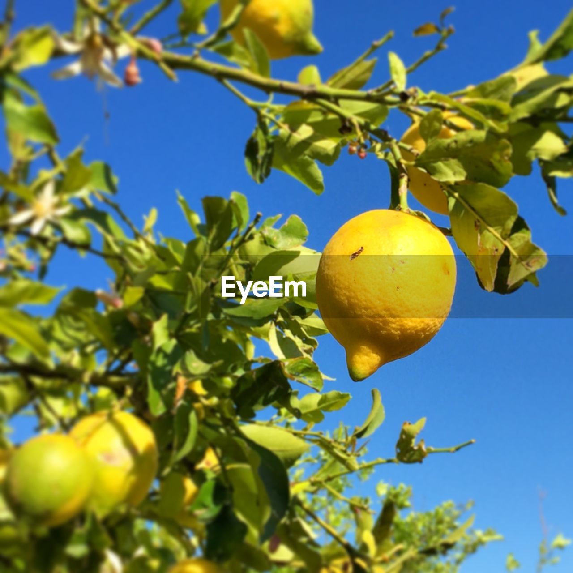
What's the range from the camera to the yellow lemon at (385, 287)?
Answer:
Around 19.5 inches
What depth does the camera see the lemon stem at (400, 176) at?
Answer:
Around 20.4 inches
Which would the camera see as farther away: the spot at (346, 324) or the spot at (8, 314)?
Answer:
The spot at (346, 324)
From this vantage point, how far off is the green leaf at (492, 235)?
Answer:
Around 19.0 inches
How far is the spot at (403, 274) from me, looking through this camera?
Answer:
Around 19.4 inches
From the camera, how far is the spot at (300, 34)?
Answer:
Around 18.0 inches
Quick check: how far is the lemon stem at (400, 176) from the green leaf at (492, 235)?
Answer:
Around 2.5 inches
